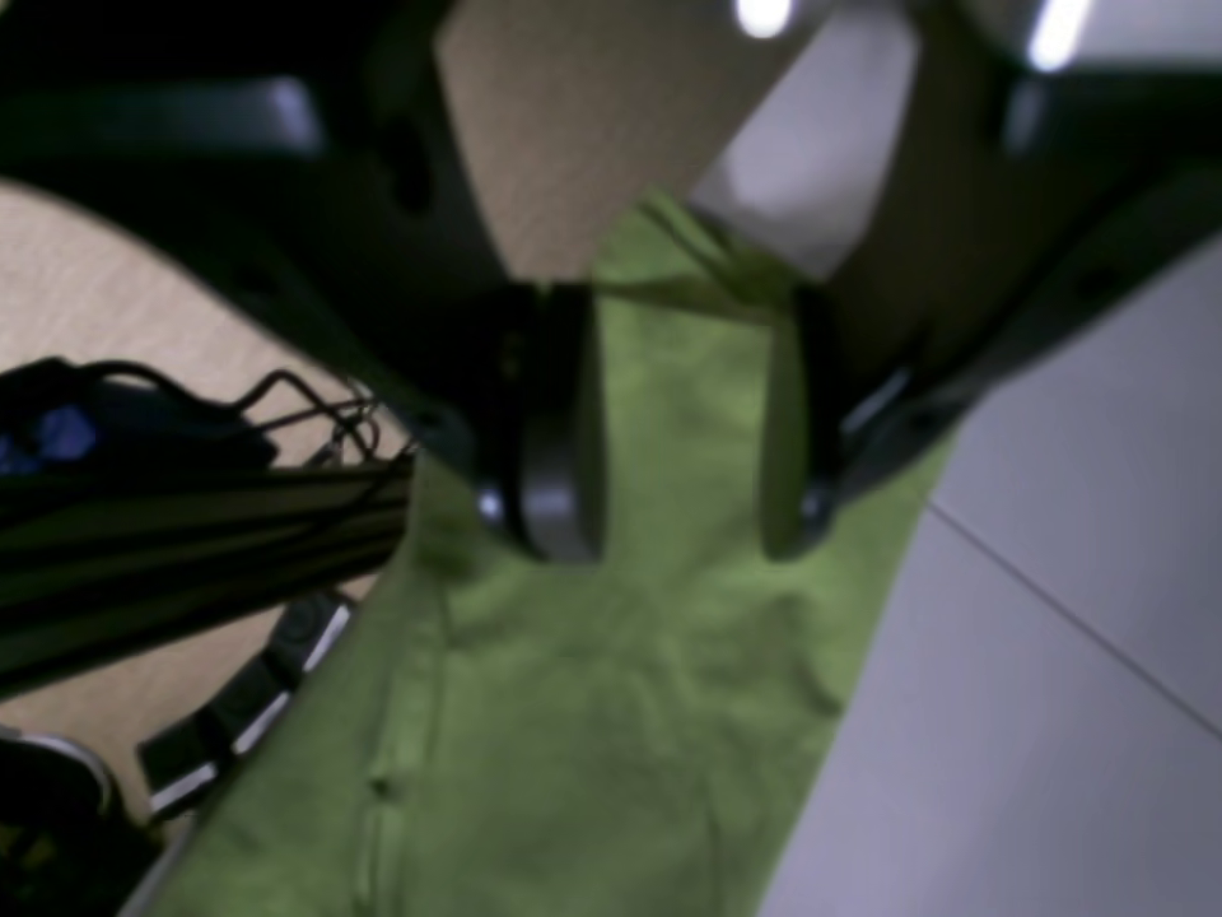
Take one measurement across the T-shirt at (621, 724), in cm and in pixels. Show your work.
Real size ≈ 13.9 cm
Endpoints: (385, 576), (790, 830)
Size in pixels = √((790 − 385)² + (830 − 576)²) = 478 px
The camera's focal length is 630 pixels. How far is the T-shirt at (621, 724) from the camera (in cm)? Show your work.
Depth = focal length × real size ÷ size in pixels = 630 × 13.9 ÷ 478 = 18.3 cm
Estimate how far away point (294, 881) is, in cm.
18.8
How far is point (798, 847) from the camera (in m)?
0.195
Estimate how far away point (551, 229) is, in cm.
99.0
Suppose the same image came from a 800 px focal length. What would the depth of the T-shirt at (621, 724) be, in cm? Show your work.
Depth = focal length × real size ÷ size in pixels = 800 × 13.9 ÷ 478 = 23.3 cm
